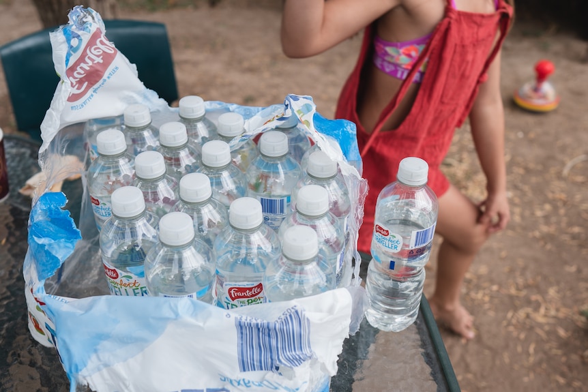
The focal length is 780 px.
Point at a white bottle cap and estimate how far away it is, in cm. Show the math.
Pixel: (300, 243)
Edge pixels: (282, 245), (318, 241)
Span in pixels = √((318 − 282)² + (245 − 241)²) = 36 px
Physical span ≈ 3.1 cm
Depth = focal length × physical span ÷ span in pixels = 780 × 3.1 ÷ 36 = 67.2 cm
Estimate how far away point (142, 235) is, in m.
0.72
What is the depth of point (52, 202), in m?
0.69
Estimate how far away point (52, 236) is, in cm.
68.2
